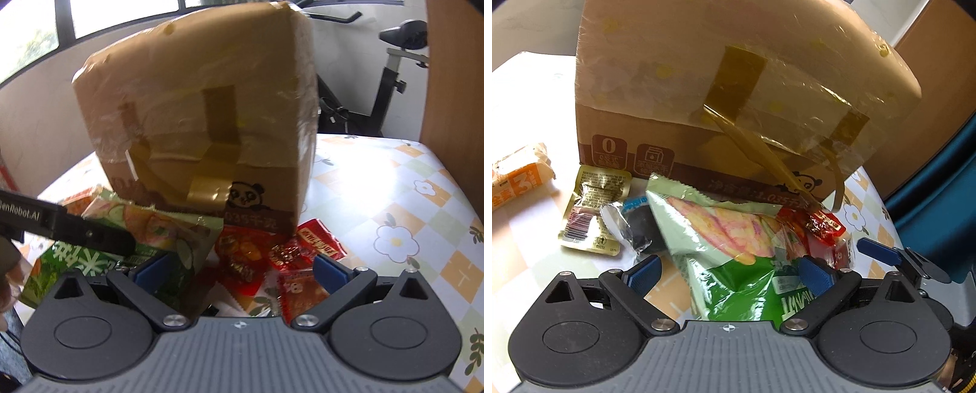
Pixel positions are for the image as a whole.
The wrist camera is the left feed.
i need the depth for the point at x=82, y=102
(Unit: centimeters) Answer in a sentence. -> In camera coordinates, the point at x=82, y=102 has a depth of 22.7 cm.
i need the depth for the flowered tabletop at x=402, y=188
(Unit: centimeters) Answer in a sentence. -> In camera coordinates, the flowered tabletop at x=402, y=188 has a depth of 27.1 cm.
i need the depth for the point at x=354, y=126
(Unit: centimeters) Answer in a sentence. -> In camera coordinates, the point at x=354, y=126 has a depth of 87.3 cm.
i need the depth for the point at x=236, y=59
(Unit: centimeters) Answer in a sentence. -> In camera coordinates, the point at x=236, y=59 has a depth of 13.9 cm.
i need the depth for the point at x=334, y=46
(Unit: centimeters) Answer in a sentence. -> In camera coordinates, the point at x=334, y=46 has a depth of 100.2 cm.
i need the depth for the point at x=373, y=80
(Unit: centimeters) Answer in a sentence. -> In camera coordinates, the point at x=373, y=80 has a depth of 91.5 cm.
